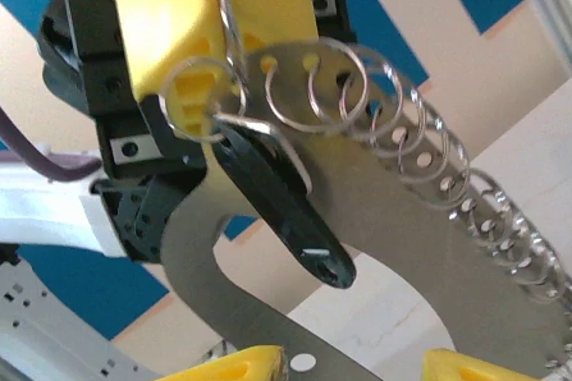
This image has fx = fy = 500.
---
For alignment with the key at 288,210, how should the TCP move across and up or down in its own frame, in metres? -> 0.015 metres to the left and 0.016 metres up to line up with the key at 288,210.
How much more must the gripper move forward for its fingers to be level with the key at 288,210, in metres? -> Something like 0.032 metres.
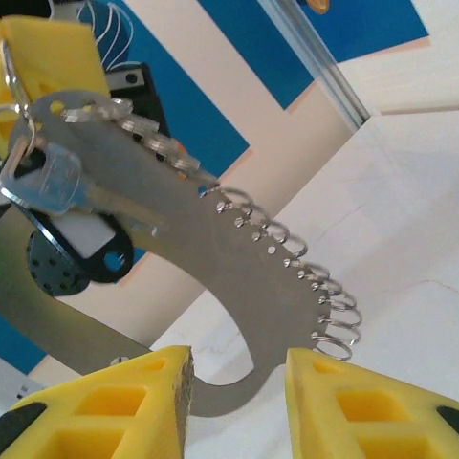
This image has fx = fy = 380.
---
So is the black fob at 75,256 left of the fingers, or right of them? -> The black fob at 75,256? left.
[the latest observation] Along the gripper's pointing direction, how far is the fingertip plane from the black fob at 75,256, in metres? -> 0.035 metres from the fingertips.
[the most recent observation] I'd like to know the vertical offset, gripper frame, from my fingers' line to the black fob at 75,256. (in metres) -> Around 0.010 metres up, I think.
